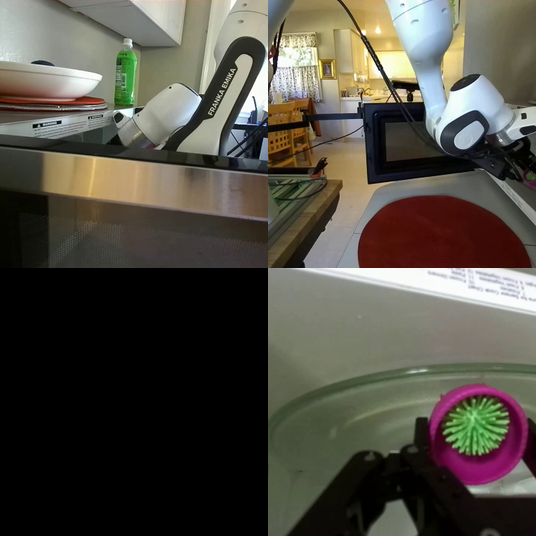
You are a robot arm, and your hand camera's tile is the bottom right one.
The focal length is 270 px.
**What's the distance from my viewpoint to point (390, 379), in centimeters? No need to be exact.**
17 cm

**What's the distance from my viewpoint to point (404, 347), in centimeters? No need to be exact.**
17 cm

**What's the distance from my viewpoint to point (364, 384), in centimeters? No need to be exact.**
18 cm

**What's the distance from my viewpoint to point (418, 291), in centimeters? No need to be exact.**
14 cm

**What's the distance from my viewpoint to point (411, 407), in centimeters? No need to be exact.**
22 cm

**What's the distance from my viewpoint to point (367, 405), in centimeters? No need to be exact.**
21 cm

